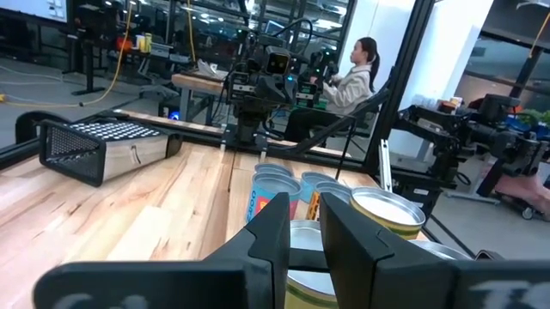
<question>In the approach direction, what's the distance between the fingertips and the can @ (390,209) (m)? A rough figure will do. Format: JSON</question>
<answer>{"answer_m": 0.12}</answer>
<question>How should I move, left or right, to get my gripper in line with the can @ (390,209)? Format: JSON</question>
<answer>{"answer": "right"}</answer>
